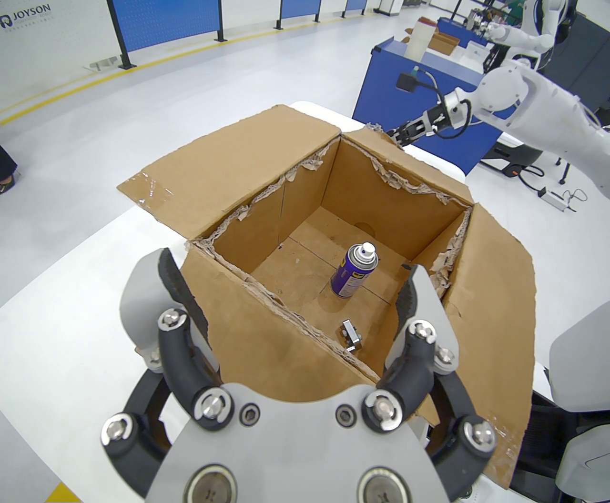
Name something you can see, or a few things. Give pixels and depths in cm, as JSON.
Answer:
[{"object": "purple spray can", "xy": [354, 275], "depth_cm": 32.0}]

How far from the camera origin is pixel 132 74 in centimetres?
215.2

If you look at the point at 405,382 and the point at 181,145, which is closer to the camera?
the point at 405,382

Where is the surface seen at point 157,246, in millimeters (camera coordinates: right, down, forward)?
(-237, -18, 384)

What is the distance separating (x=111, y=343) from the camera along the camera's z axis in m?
0.29

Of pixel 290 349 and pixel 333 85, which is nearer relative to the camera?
pixel 290 349

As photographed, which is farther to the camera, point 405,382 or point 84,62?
point 84,62

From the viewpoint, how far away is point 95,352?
282 mm

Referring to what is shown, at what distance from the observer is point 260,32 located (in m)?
3.42

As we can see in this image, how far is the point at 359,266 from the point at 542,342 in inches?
65.15

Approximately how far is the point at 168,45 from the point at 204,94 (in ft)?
4.21

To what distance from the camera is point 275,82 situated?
2447mm

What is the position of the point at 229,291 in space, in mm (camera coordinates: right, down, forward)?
(-56, 29, 193)

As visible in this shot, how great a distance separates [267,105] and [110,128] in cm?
131.4

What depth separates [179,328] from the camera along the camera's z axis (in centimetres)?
7.7

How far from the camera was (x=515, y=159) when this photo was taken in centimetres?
191.8

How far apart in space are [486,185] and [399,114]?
1551mm

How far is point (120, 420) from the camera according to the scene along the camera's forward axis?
0.06 m
